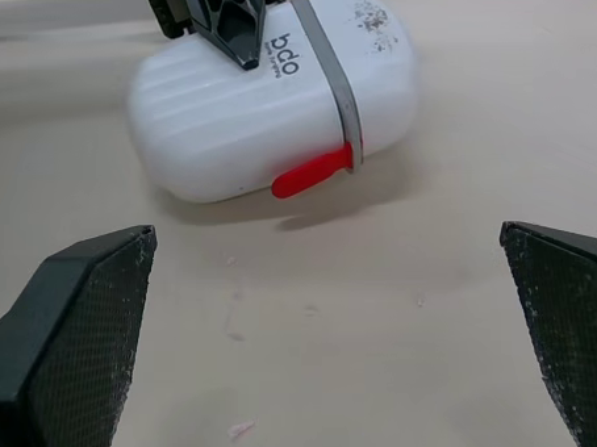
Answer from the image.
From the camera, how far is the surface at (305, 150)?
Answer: I'd estimate 0.183 m.
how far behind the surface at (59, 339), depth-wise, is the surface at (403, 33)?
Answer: I'd say 0.132 m.
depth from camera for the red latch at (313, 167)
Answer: 0.185 m.
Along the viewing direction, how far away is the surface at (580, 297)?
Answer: 0.078 m, roughly.
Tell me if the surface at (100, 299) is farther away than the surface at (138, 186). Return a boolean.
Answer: False
